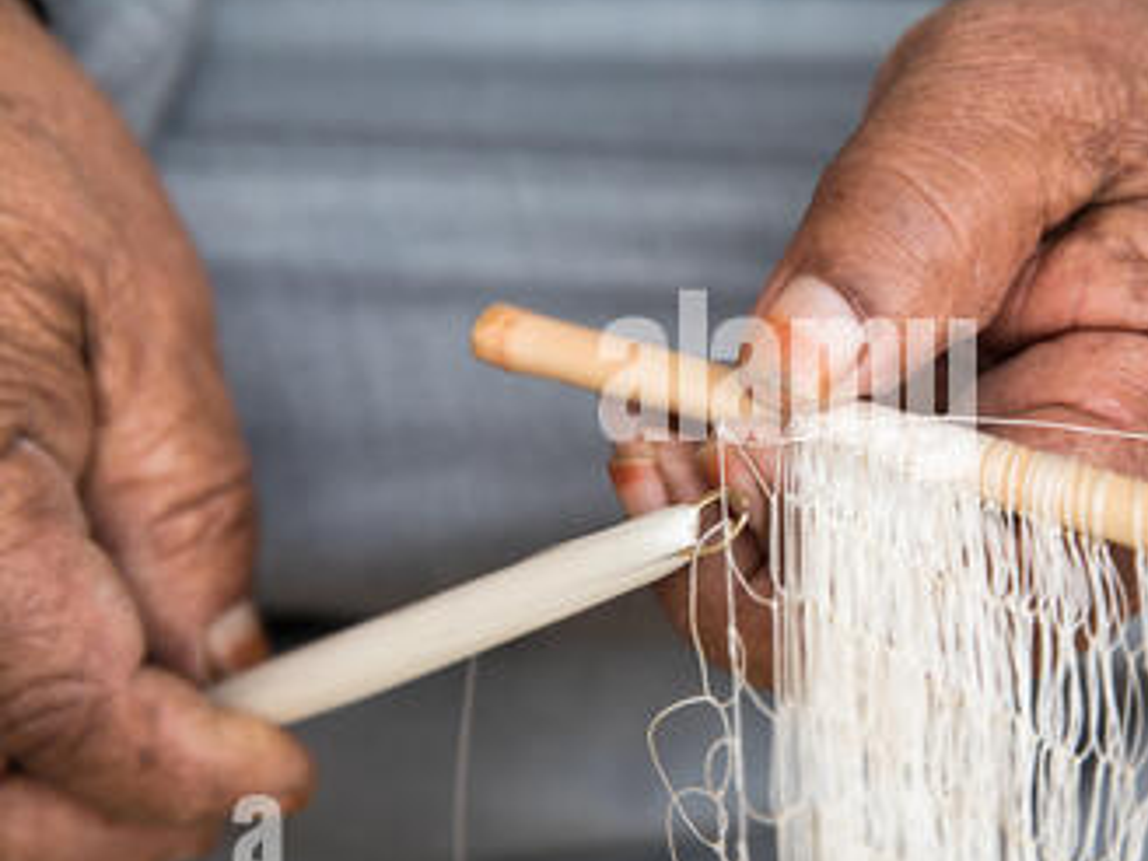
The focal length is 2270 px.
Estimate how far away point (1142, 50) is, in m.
0.411
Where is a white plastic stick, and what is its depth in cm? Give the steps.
Pixel: (467, 617)
Edges: (222, 705), (698, 526)
Size in pixels = sqrt((698 - 222)^2 + (705 - 526)^2) = 509 px
Physical size ≈ 8.5 cm
Depth = focal length * physical size / size in pixels = 2270 * 8.5 / 509 = 37.9 cm
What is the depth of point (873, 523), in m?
0.364
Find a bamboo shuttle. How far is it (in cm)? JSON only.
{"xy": [999, 467], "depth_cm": 35.1}
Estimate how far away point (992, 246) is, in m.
0.371
